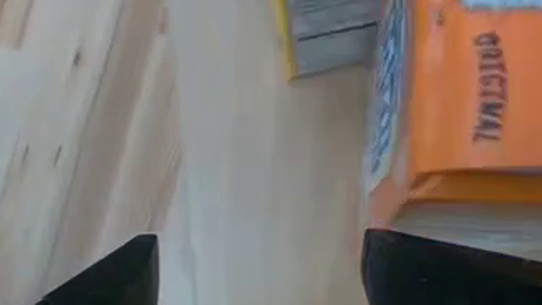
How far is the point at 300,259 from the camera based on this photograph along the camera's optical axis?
207 millimetres

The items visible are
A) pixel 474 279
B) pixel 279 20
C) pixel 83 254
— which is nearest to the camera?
pixel 474 279

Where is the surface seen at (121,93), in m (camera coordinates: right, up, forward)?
(-0.116, 0.045, 0.405)

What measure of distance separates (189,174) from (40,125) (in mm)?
235

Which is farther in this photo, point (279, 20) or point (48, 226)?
point (48, 226)

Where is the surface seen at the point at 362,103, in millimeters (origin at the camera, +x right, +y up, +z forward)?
(35, 19, 221)

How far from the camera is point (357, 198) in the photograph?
0.693 ft

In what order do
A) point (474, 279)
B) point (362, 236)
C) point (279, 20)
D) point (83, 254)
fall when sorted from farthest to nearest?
1. point (83, 254)
2. point (362, 236)
3. point (279, 20)
4. point (474, 279)

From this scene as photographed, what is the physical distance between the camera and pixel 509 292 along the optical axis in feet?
0.229

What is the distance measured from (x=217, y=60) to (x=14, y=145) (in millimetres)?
242

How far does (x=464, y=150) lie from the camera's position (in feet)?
0.277

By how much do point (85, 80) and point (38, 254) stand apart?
0.454 ft

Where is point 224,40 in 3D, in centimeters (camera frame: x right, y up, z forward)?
(-2.1, 5.0, 24.0)

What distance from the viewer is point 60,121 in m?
0.402

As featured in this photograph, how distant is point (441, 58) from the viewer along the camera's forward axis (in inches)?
3.52

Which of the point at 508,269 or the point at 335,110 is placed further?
the point at 335,110

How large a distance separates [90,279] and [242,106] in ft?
0.505

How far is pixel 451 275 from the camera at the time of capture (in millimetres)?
79

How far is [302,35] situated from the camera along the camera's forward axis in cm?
18.5

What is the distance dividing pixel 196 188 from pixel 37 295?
21.5 cm

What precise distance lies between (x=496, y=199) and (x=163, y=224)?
0.308 m

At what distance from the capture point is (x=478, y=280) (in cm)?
7.5

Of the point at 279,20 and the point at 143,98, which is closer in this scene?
the point at 279,20
